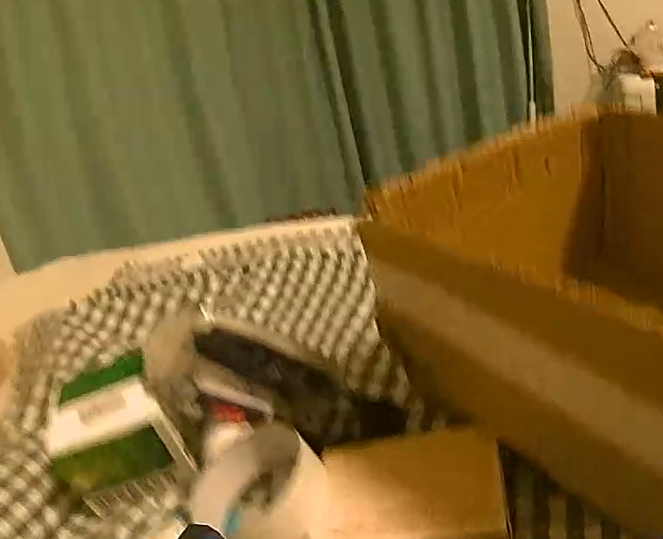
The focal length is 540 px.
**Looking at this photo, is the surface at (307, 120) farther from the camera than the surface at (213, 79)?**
Yes

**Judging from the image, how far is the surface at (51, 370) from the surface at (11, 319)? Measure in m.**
0.38

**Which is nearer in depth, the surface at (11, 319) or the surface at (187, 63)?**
surface at (11, 319)

